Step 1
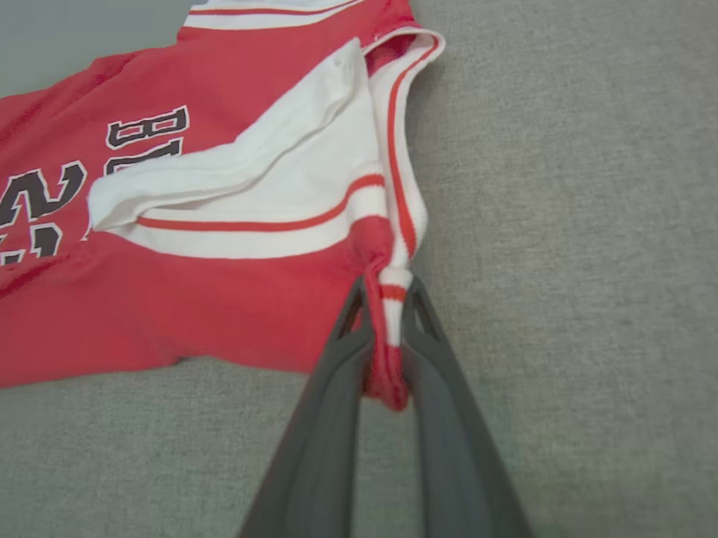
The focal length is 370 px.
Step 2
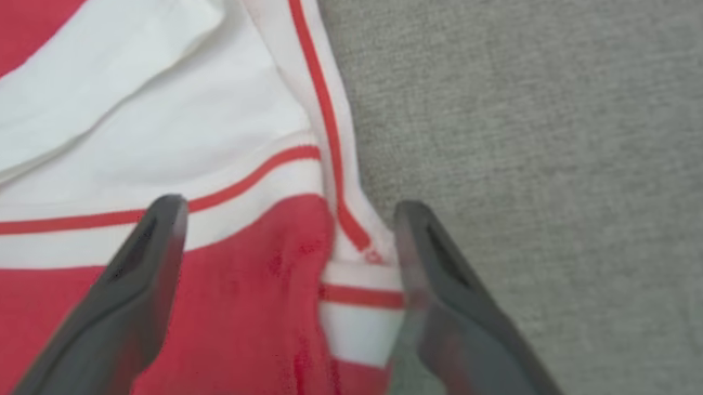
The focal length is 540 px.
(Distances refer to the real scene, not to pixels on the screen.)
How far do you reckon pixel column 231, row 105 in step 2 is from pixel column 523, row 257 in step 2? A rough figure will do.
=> about 0.08 metres
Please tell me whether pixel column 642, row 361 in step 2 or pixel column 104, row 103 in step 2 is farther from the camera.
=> pixel column 104, row 103 in step 2
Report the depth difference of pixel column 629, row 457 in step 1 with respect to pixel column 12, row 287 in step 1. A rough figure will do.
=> about -0.10 metres
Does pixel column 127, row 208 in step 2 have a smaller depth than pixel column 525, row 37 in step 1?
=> yes
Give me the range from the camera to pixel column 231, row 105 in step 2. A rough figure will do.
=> about 0.14 metres
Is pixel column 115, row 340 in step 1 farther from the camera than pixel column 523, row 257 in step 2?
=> yes
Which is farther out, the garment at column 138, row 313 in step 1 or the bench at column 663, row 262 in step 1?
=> the garment
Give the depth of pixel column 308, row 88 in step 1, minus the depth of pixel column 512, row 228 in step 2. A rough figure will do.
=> 0.03 metres
